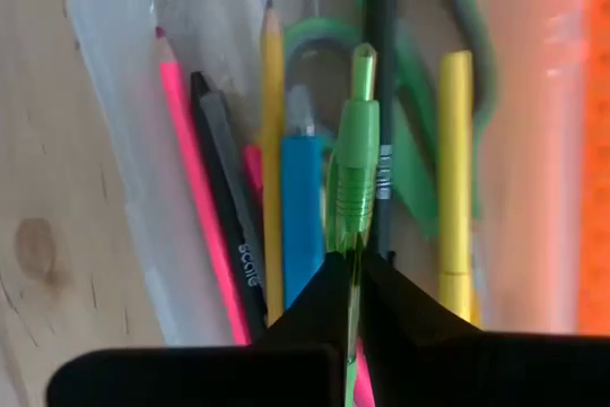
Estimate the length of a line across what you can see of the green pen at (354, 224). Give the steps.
True span ≈ 1.2 cm
Edges: (327, 222), (369, 226)
Span in pixels = sqrt((369 - 327)^2 + (226 - 222)^2) = 42 px
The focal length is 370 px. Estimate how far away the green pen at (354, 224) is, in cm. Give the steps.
Distance from the camera = focal length * true span / span in pixels = 370 * 1.2 / 42 = 10.6 cm
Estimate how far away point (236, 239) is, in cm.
13.7
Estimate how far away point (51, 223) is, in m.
0.15
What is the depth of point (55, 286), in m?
0.16
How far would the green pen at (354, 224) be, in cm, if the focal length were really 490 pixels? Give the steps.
Distance from the camera = focal length * true span / span in pixels = 490 * 1.2 / 42 = 14.0 cm
